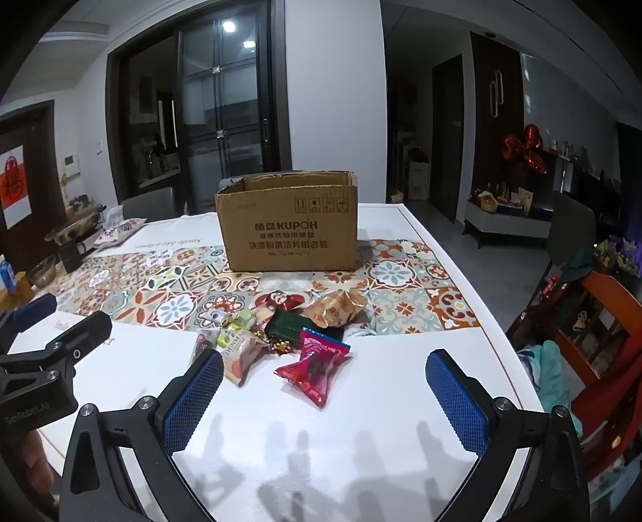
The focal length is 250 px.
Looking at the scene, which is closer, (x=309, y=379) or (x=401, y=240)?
(x=309, y=379)

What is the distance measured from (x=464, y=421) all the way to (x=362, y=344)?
23.0 centimetres

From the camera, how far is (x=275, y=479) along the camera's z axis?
0.526ft

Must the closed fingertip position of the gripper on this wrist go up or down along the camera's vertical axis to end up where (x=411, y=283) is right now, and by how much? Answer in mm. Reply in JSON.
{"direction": "up", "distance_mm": 25}

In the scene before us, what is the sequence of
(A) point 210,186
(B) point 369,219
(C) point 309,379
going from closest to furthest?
(C) point 309,379, (B) point 369,219, (A) point 210,186

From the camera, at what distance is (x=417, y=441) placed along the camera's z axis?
184 millimetres

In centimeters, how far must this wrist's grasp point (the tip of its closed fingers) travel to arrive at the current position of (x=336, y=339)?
14.6

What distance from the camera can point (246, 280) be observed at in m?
0.428

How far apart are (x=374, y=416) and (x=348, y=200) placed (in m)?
0.295

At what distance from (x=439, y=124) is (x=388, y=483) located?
3.749 metres

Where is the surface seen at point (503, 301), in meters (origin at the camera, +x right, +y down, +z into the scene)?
(1.281, 0.176, 1.430)

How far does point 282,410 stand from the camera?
22.2 centimetres

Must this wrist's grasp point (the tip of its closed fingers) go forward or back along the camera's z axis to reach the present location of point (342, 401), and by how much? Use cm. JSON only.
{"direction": "forward", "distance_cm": 10.1}

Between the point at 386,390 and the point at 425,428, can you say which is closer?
the point at 425,428

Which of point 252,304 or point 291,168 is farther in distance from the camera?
point 291,168

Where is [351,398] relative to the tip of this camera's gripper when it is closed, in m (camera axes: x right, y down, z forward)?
(0.026, 0.089, 0.104)

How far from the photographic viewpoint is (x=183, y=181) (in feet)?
5.196

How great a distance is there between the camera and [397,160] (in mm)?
3464

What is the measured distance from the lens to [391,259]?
0.469 metres

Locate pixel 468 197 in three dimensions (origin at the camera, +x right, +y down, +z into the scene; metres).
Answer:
(1.552, -0.851, 2.246)

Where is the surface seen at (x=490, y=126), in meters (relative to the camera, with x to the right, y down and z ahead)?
(1.668, -1.510, 1.728)

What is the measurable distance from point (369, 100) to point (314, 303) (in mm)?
1433

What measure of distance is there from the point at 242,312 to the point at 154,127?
3485mm

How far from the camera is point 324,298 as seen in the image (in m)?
0.320

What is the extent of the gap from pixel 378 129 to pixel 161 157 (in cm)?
299.9

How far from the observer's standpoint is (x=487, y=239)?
218.1cm

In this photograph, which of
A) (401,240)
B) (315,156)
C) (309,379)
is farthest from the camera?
(315,156)
